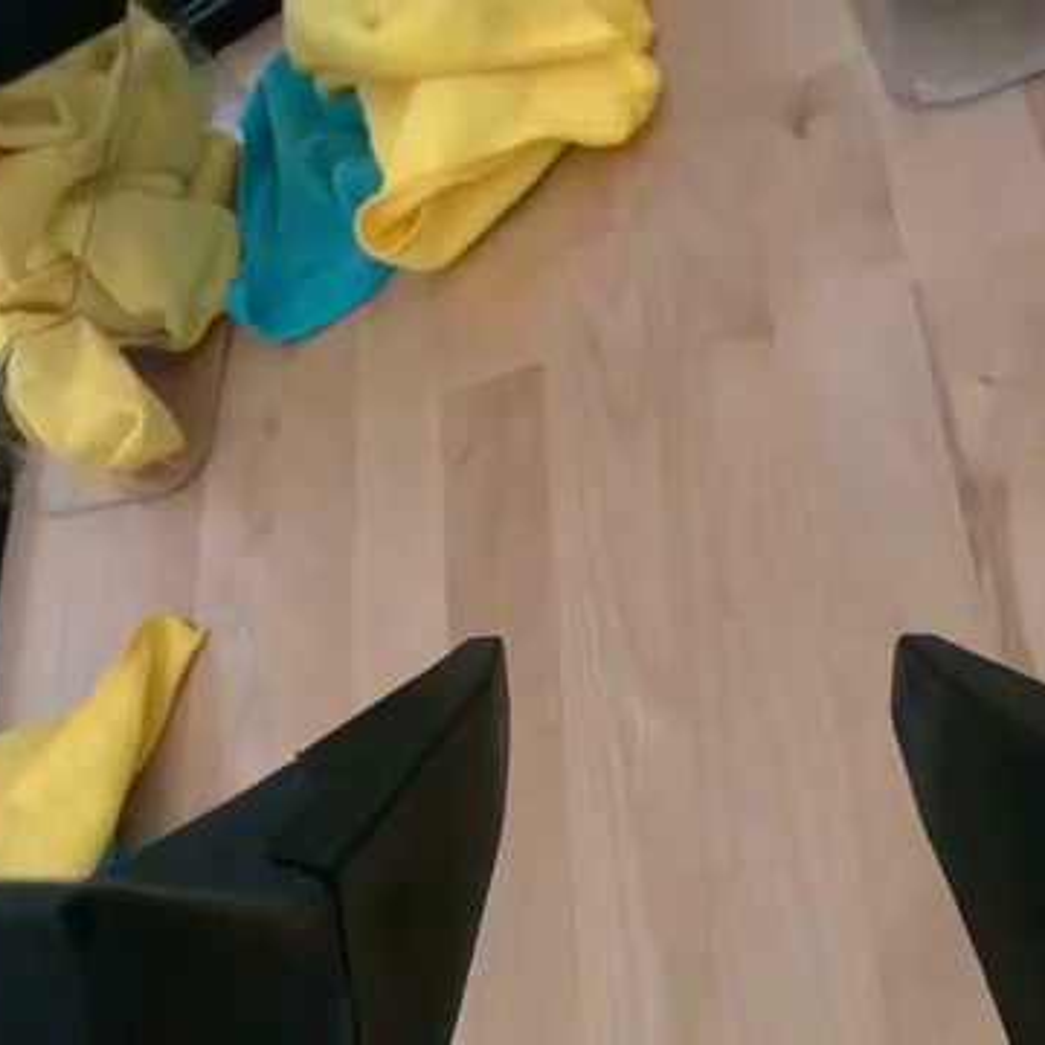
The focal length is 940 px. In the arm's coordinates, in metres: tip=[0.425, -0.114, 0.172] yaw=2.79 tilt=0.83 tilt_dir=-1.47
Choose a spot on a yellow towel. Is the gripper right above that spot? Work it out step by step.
Yellow towel: pixel (62, 146)
Where the gripper would land: (929, 815)
Gap right in the image ≈ -0.322 m
Gap up in the image ≈ 0.289 m
Image right, in the arm's axes = (cos(yaw), sin(yaw)) = (cos(2.79), sin(2.79)) = (-0.939, 0.344)
Image up, in the arm's axes = (-sin(yaw), cos(yaw)) = (-0.344, -0.939)
Move = gap right × image right + gap up × image up = -0.322 × (-0.939, 0.344) + 0.289 × (-0.344, -0.939) = (0.203, -0.382) m
Target = tip + move = (0.425, -0.114) + (0.203, -0.382) = (0.628, -0.496) m
Length of the move = √(0.203² + (-0.382)²) = 0.433 m
Lined up (within 0.02 m)? 0.433 ≥ 0.02, so no
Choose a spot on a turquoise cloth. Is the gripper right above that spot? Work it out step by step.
Turquoise cloth: pixel (306, 280)
Where the gripper would land: (929, 815)
Gap right in the image ≈ -0.250 m
Gap up in the image ≈ 0.249 m
Image right, in the arm's axes = (cos(yaw), sin(yaw)) = (cos(2.79), sin(2.79)) = (-0.939, 0.344)
Image up, in the arm's axes = (-sin(yaw), cos(yaw)) = (-0.344, -0.939)
Move = gap right × image right + gap up × image up = -0.250 × (-0.939, 0.344) + 0.249 × (-0.344, -0.939) = (0.149, -0.320) m
Target = tip + move = (0.425, -0.114) + (0.149, -0.320) = (0.574, -0.434) m
Length of the move = √(0.149² + (-0.320)²) = 0.353 m
Lined up (within 0.02 m)? 0.353 ≥ 0.02, so no
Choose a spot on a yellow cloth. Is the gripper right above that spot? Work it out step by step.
Yellow cloth: pixel (4, 811)
Where the gripper would land: (929, 815)
Gap right in the image ≈ -0.348 m
Gap up in the image ≈ 0.010 m
Image right, in the arm's axes = (cos(yaw), sin(yaw)) = (cos(2.79), sin(2.79)) = (-0.939, 0.344)
Image up, in the arm's axes = (-sin(yaw), cos(yaw)) = (-0.344, -0.939)
Move = gap right × image right + gap up × image up = -0.348 × (-0.939, 0.344) + 0.010 × (-0.344, -0.939) = (0.323, -0.129) m
Target = tip + move = (0.425, -0.114) + (0.323, -0.129) = (0.748, -0.243) m
Length of the move = √(0.323² + (-0.129)²) = 0.348 m
Lined up (within 0.02 m)? 0.348 ≥ 0.02, so no
